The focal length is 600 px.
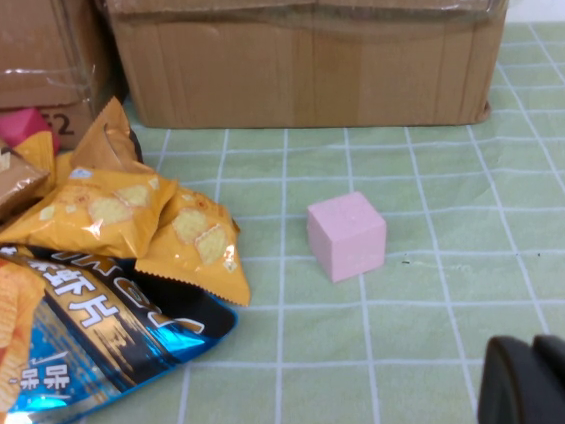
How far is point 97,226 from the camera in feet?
1.195

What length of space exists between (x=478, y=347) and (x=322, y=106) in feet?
0.900

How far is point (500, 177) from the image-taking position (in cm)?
50.2

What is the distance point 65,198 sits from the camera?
14.80 inches

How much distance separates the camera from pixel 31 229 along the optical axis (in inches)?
14.24

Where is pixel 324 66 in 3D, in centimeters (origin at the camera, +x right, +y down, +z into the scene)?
(3.6, -12.6, 52.9)

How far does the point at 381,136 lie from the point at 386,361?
247 millimetres

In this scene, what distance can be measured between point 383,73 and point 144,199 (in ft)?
0.833

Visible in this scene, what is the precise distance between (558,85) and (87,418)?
1.725 ft

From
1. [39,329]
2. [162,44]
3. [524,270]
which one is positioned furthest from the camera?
[162,44]

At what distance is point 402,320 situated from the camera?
38.7 centimetres

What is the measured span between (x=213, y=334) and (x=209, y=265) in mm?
56

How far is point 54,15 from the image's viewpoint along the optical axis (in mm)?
463

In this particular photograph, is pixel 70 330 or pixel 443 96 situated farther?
pixel 443 96

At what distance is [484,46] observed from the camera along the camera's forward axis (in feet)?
1.667

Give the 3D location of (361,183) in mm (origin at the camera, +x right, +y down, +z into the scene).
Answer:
(66, -24, 505)

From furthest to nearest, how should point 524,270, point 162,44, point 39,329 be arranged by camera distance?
point 162,44 > point 524,270 > point 39,329

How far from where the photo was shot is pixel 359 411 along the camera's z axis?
1.110ft

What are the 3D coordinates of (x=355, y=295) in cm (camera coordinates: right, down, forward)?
(4.9, 5.6, 40.3)

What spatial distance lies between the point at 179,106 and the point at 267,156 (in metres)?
0.101

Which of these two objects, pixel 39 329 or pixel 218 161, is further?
pixel 218 161

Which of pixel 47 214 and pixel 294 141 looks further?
pixel 294 141

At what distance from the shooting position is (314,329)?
383 mm
